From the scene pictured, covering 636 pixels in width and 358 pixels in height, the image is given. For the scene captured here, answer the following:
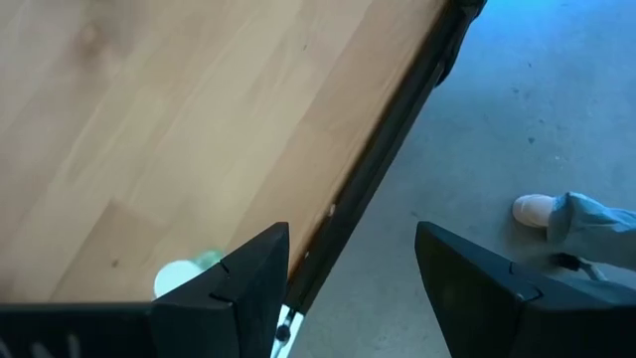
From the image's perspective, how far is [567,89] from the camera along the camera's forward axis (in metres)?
1.121

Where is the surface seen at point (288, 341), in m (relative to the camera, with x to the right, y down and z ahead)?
(-0.023, 0.113, 0.226)

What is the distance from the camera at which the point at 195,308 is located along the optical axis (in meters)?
0.046

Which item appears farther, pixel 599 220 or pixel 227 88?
pixel 599 220

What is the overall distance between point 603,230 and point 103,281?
103.6 cm

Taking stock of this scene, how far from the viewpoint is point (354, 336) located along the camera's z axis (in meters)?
1.006

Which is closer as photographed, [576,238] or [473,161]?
[576,238]

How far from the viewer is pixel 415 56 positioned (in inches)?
10.29

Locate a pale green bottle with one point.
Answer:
[184, 275]

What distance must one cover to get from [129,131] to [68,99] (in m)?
0.053

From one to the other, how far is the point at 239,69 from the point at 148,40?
75mm

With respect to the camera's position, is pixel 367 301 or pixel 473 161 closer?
pixel 367 301

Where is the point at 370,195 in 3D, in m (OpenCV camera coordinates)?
(0.038, 0.010, 0.252)

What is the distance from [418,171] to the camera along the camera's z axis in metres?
1.071

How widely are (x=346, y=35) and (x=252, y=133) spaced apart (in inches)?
4.29

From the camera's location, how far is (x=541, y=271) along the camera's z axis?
105.8cm

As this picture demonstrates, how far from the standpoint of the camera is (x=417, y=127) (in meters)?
1.081

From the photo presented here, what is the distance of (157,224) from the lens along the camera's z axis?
241 mm
